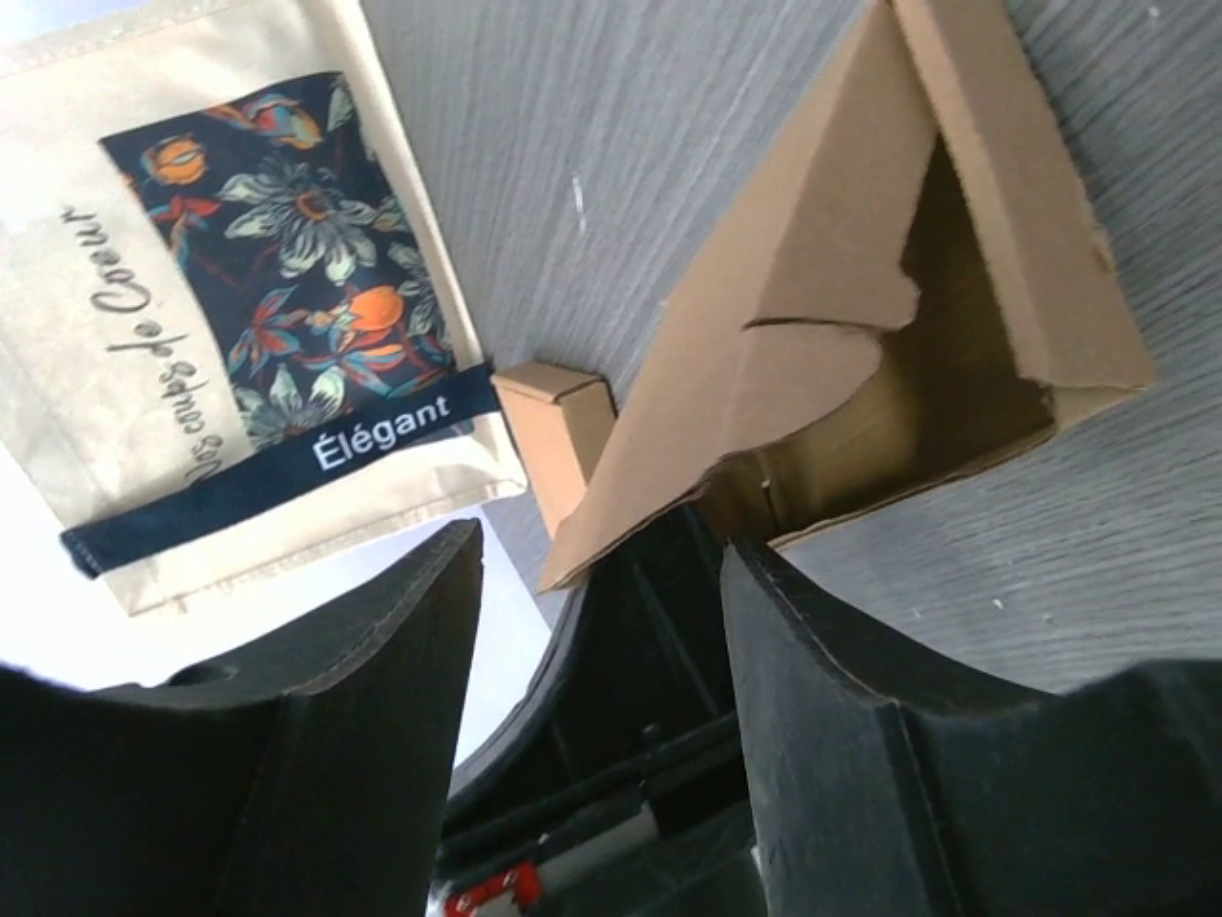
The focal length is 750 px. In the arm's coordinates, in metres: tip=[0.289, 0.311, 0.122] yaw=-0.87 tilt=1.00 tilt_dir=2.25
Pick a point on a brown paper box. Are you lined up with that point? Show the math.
Brown paper box: at (898, 314)
Where the gripper would land, going straight down: (632, 531)
Offset right in the image ≈ 0.016 m
Offset up in the image ≈ 0.050 m
Image right, in the arm's axes = (cos(yaw), sin(yaw)) = (cos(-0.87), sin(-0.87)) = (0.645, -0.764)
Image up, in the arm's axes = (-sin(yaw), cos(yaw)) = (0.764, 0.645)
Move = offset right × image right + offset up × image up = 0.016 × (0.645, -0.764) + 0.050 × (0.764, 0.645) = (0.049, 0.020) m
Goal = tip + move = (0.289, 0.311) + (0.049, 0.020) = (0.338, 0.331) m
Length of the move = √(0.049² + 0.020²) = 0.053 m
Lined up (within 0.02 m)? 0.053 ≥ 0.02, so no
